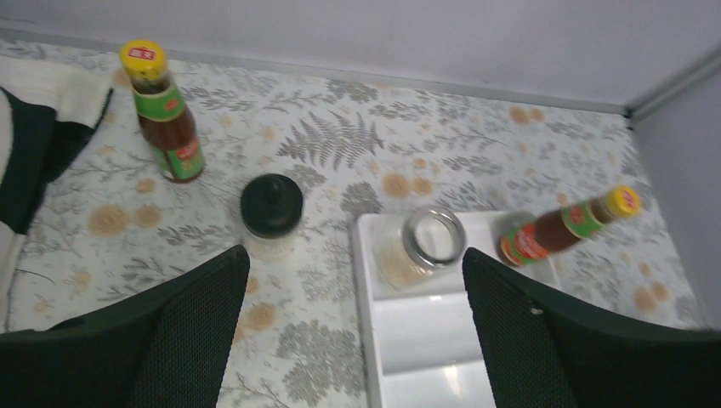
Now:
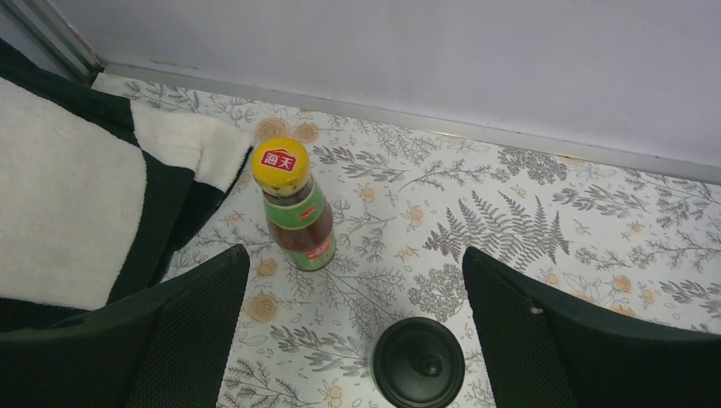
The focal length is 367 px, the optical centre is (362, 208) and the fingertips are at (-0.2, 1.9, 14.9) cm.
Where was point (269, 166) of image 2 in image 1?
[135, 57]
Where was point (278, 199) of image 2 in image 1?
[144, 87]
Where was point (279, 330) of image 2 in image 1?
[165, 230]
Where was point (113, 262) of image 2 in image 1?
out of view
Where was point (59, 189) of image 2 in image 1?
out of view
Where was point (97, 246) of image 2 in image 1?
out of view
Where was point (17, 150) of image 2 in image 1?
out of view
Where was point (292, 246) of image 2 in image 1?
[163, 143]
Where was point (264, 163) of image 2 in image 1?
[131, 56]
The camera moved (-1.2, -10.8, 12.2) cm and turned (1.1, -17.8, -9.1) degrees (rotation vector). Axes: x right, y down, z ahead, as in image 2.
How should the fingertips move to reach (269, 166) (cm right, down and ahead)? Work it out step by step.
Match in image 1: (135, 57)
Lens distortion: small
Corrected for the turn = (135, 57) rotated by (-1.1, 17.8, 9.1) degrees = (293, 61)
Disparity in y = 61 - 166 = -105 px
Pixels from centre = 61 - 208 = -147 px
Depth = (focal length * move down - pixels from centre * move ahead) / disparity = (367 * (-10.8) - (-147) * 12.2) / (-105) = (-3963.6 - (-1793.4)) / (-105) = -2170.2 / (-105) = 20.7 cm
Right of the camera = (x - centre x) * depth / focal length = (269 - 362) * 20.7 / 367 = -5.2 cm
Down from the camera = (y - centre y) * depth / focal length = (166 - 208) * 20.7 / 367 = -2.4 cm
From the fingertips = (right, down, depth) - fingertips = (-5.2, -2.4, 20.7) - (-0.2, 1.9, 14.9) = (-5.0, -4.3, 5.8) cm
Between the fingers? no
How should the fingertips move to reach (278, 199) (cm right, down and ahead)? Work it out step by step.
Match in image 1: (144, 87)
Lens distortion: small
Corrected for the turn = (144, 87) rotated by (-1.1, 17.8, 9.1) degrees = (296, 87)
Disparity in y = 87 - 199 = -112 px
Pixels from centre = 87 - 208 = -121 px
Depth = (focal length * move down - pixels from centre * move ahead) / disparity = (367 * (-10.8) - (-121) * 12.2) / (-112) = (-3963.6 - (-1476.2)) / (-112) = -2487.4 / (-112) = 22.2 cm
Right of the camera = (x - centre x) * depth / focal length = (278 - 362) * 22.2 / 367 = -5.1 cm
Down from the camera = (y - centre y) * depth / focal length = (199 - 208) * 22.2 / 367 = -0.5 cm
From the fingertips = (right, down, depth) - fingertips = (-5.1, -0.5, 22.2) - (-0.2, 1.9, 14.9) = (-4.9, -2.4, 7.3) cm
Between the fingers? no
